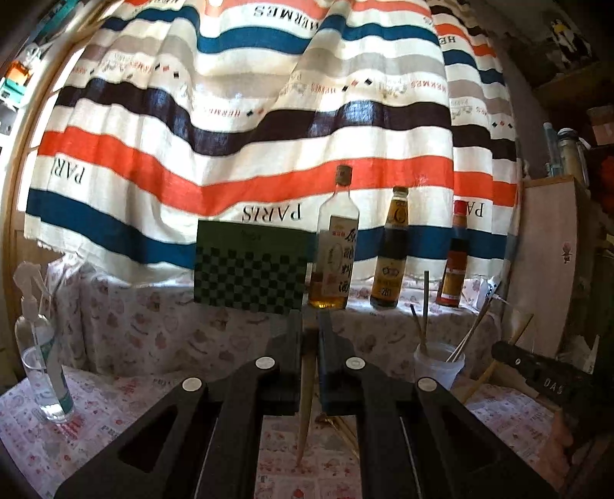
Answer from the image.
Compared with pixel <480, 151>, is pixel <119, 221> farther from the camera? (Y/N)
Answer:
N.
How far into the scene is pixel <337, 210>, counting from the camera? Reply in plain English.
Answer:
I'd estimate 39.9 centimeters.
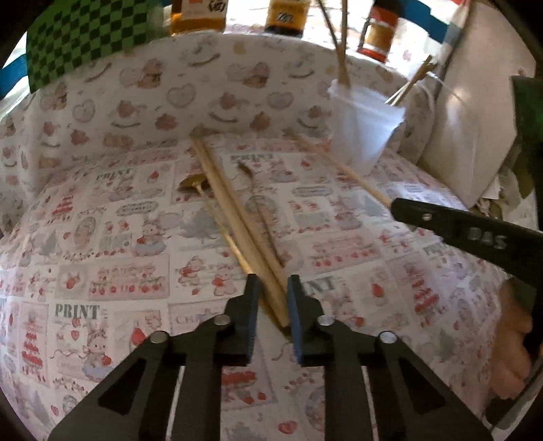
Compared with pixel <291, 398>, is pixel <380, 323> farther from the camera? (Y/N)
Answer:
Y.
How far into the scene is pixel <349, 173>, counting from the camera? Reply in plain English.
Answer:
I'd estimate 23.6 centimeters.
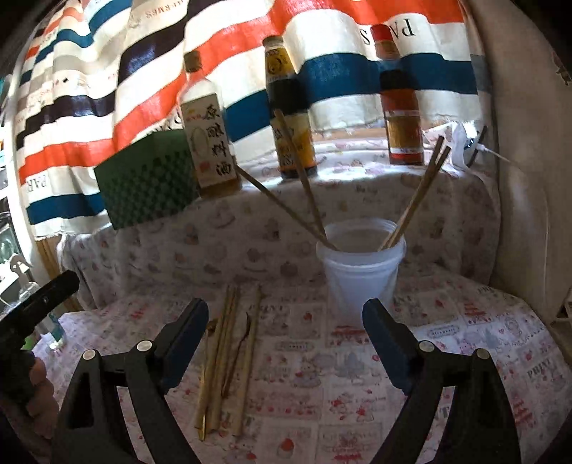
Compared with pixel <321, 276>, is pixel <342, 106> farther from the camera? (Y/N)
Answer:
N.
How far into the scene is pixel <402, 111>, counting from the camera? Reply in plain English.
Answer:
I'd estimate 26.0 centimeters.
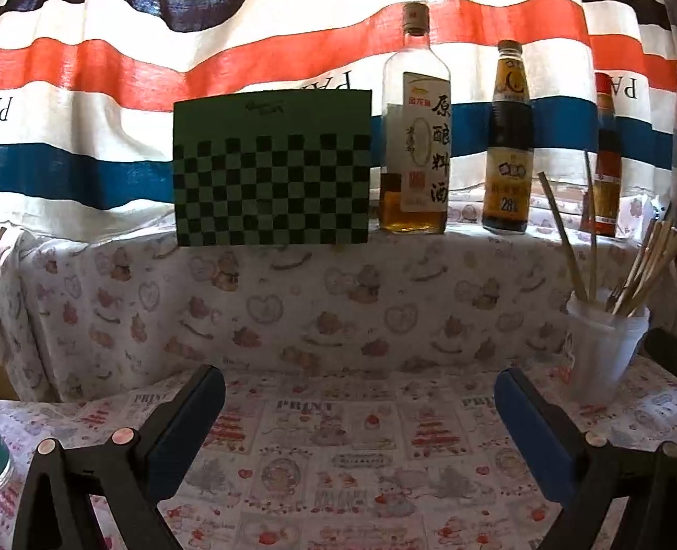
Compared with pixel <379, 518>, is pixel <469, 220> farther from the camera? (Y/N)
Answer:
Y.
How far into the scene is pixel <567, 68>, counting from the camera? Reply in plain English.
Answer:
I'd estimate 24.4 centimeters.
